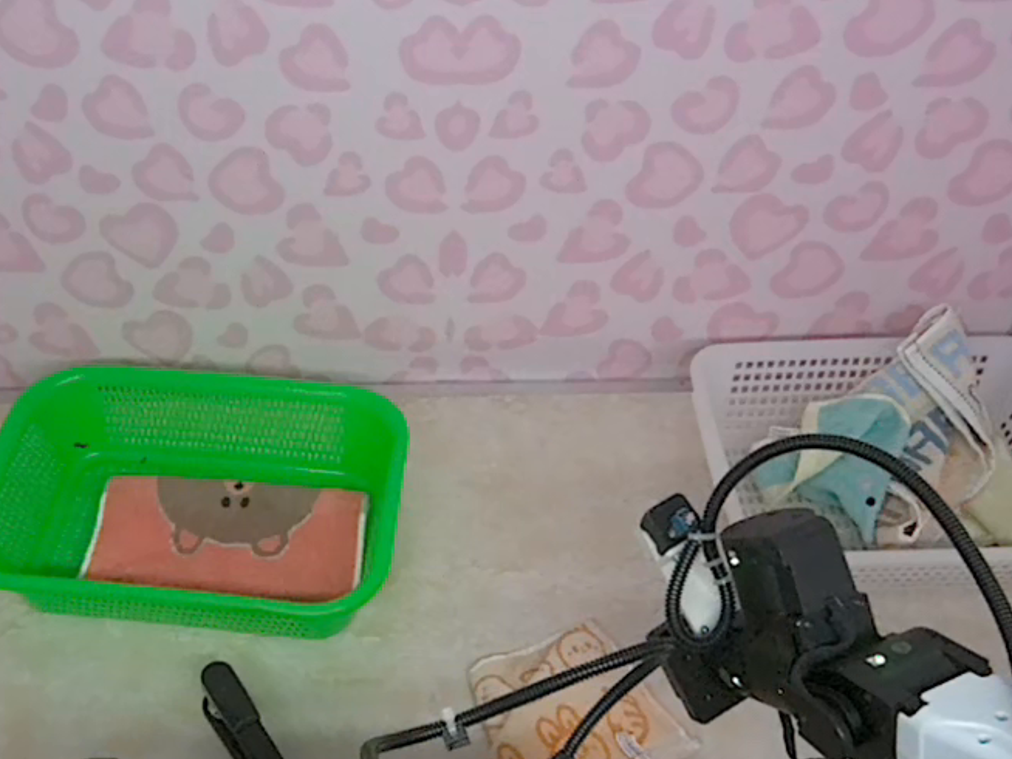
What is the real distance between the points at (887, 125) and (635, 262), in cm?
25.1
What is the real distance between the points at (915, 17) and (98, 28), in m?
0.68
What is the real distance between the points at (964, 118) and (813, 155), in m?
0.13
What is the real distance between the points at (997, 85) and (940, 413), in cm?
29.0
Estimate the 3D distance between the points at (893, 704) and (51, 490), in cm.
79.9
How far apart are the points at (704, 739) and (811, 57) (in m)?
0.58
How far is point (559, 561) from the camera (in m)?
1.09
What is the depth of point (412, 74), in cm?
99.9
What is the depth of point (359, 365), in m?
1.25
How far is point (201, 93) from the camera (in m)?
1.01
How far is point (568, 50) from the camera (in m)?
0.99
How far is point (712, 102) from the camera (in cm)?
102.0
